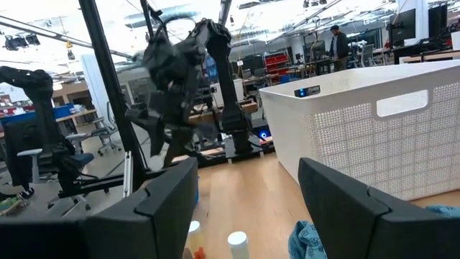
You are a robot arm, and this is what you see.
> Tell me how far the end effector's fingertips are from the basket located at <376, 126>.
32.3 cm
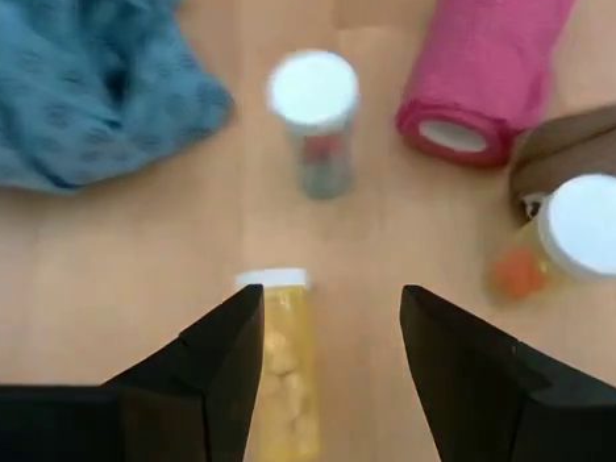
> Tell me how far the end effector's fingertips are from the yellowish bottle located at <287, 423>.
8.7 cm
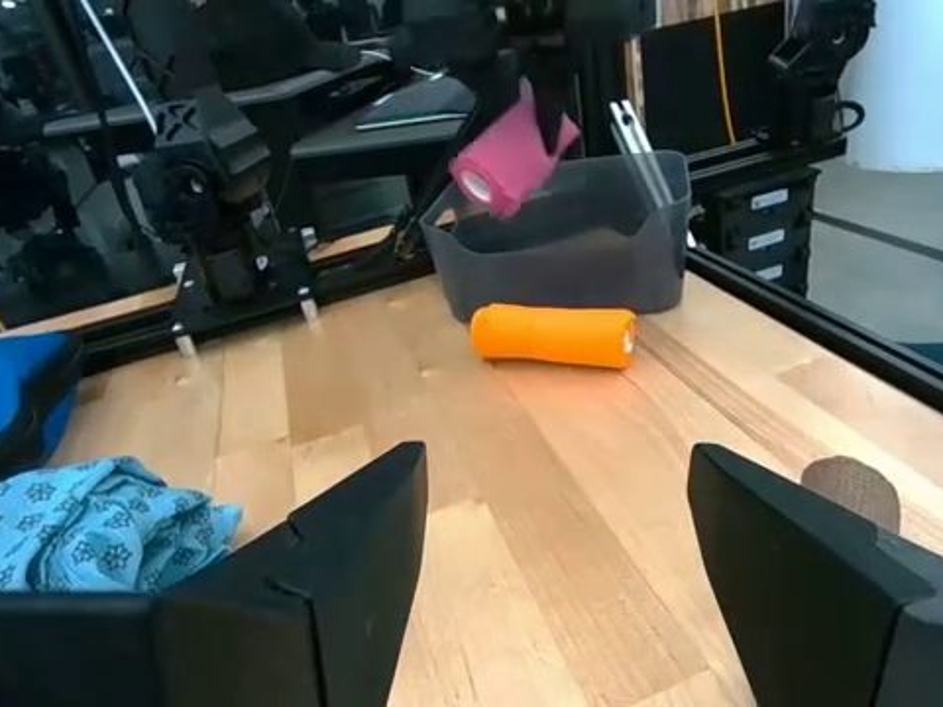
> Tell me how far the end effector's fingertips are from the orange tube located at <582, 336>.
31.9 cm
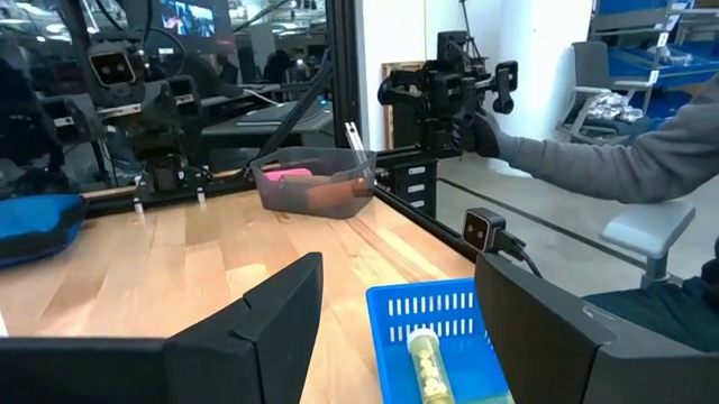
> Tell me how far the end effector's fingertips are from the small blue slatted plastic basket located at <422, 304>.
24.7 cm
